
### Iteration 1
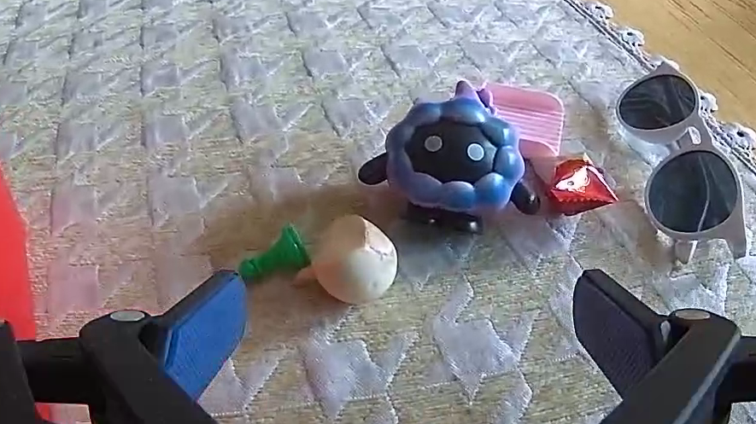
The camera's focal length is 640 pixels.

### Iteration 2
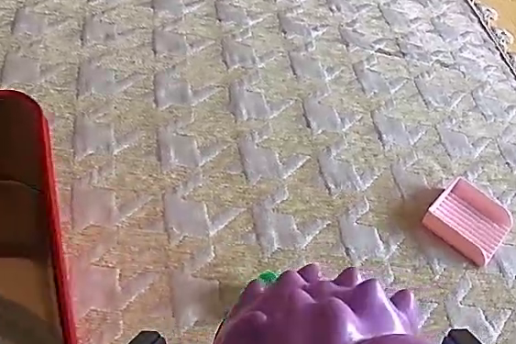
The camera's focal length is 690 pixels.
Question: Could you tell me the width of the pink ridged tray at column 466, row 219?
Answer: 45 millimeters wide.

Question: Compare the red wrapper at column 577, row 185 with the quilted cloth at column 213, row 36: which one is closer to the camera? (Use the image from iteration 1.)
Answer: The red wrapper is closer to the camera.

